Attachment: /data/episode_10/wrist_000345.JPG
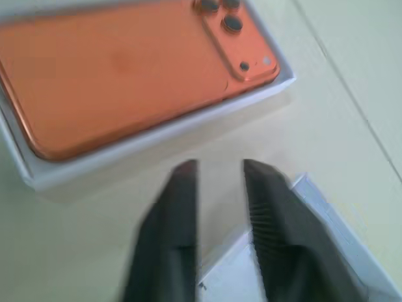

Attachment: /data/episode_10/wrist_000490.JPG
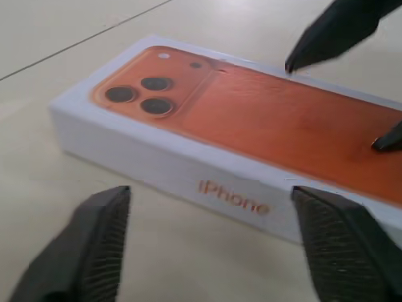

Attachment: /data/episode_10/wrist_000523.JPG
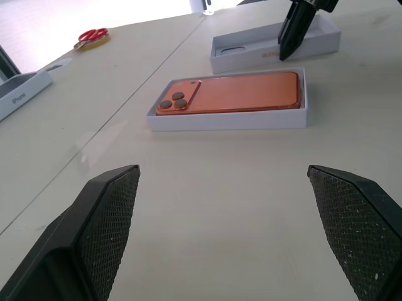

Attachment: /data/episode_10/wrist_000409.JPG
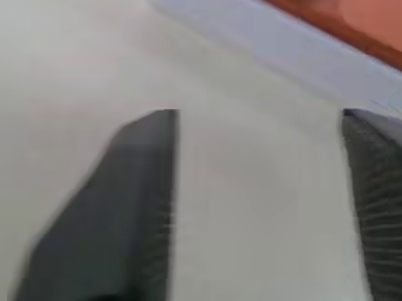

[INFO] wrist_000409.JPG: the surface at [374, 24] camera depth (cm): 16.8
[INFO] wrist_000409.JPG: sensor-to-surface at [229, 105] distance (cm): 17.0
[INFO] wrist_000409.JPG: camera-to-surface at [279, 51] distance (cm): 17.8
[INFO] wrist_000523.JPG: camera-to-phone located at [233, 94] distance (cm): 27.7
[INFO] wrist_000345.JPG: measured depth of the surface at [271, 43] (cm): 21.0
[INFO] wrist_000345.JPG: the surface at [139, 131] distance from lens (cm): 14.8
